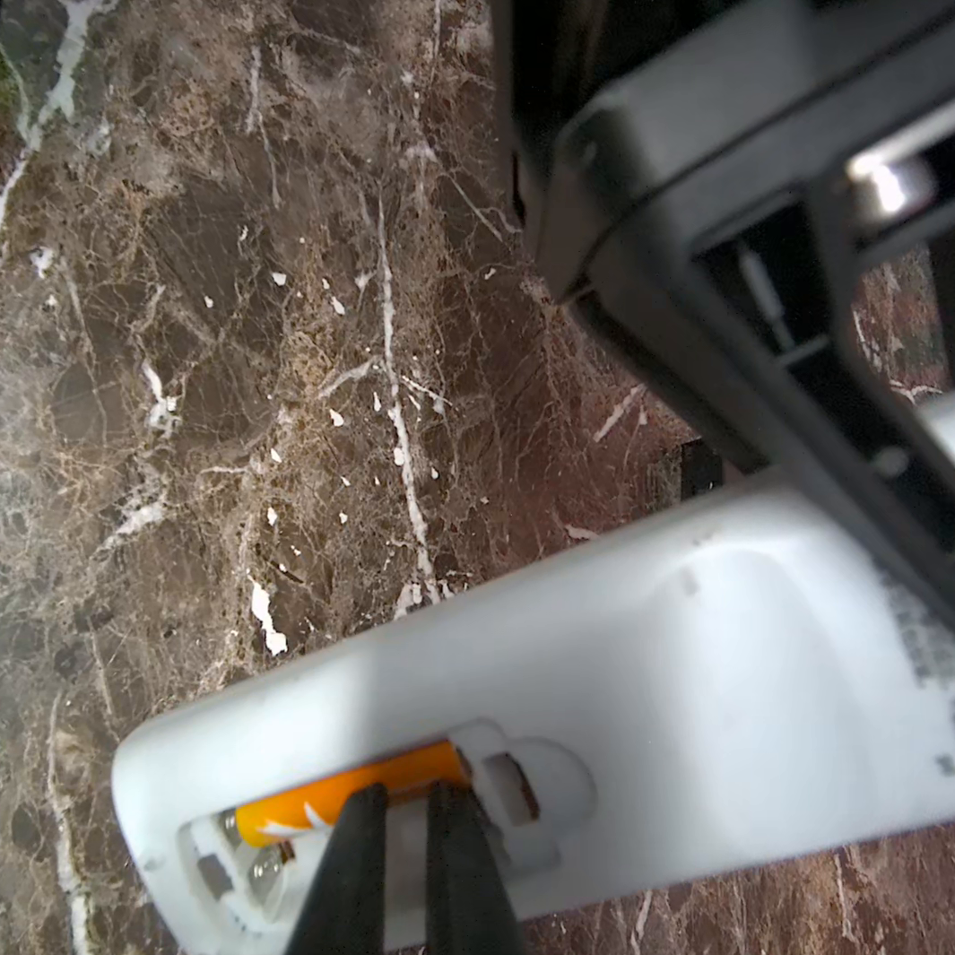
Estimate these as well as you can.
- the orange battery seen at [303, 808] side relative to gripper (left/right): left
